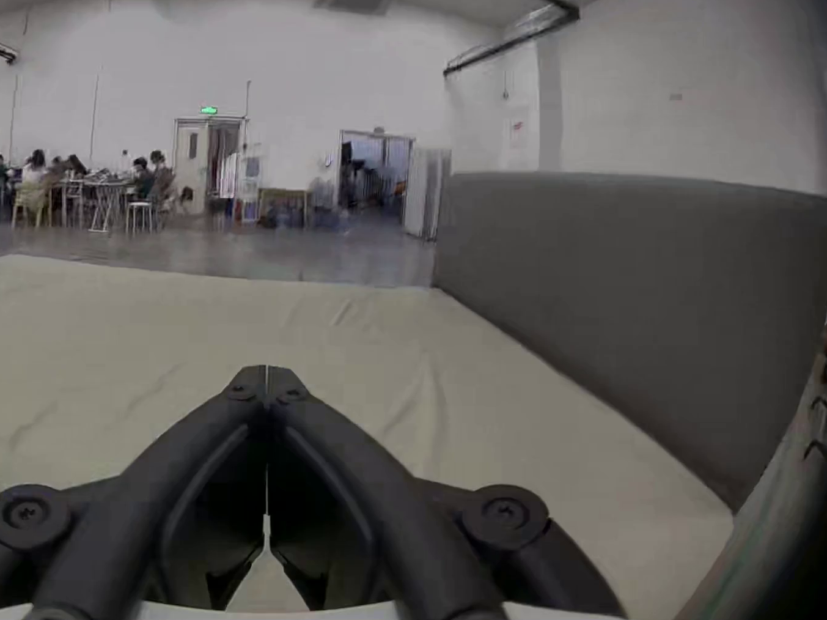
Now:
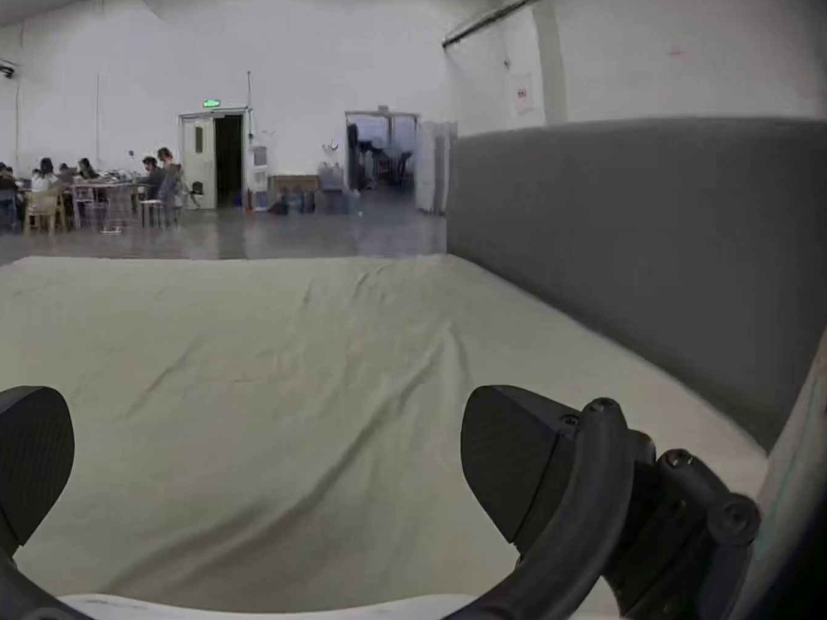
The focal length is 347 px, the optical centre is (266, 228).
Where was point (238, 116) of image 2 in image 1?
[234, 125]
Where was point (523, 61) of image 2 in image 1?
[522, 95]
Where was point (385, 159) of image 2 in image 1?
[376, 179]
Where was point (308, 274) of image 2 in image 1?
[293, 298]
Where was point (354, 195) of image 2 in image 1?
[342, 214]
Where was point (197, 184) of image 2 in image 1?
[187, 189]
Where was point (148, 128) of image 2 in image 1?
[144, 128]
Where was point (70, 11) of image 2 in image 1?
[78, 3]
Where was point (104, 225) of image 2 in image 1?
[91, 223]
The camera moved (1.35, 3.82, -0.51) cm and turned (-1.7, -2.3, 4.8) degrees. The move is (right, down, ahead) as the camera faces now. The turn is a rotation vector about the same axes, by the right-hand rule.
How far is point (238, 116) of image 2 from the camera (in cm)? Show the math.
Same point in image 1: (234, 125)
Lens distortion: small
Corrected for the turn = (234, 125) rotated by (1.7, 2.3, -4.8) degrees = (239, 117)
Disparity in x = 239 - 238 = 1 px, too small to triangulate
Depth ≈ 723.0 cm
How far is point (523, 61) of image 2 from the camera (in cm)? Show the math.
Same point in image 1: (522, 95)
Lens distortion: too large to triangulate
Depth ≈ 594.3 cm
